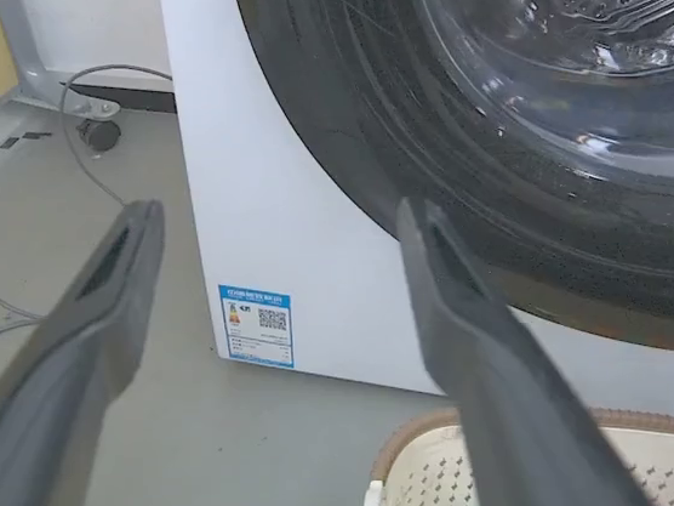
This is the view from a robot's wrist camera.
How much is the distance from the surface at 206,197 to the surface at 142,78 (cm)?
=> 65.6
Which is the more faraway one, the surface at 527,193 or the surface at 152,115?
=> surface at 152,115
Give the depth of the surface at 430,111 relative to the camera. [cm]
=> 37.9
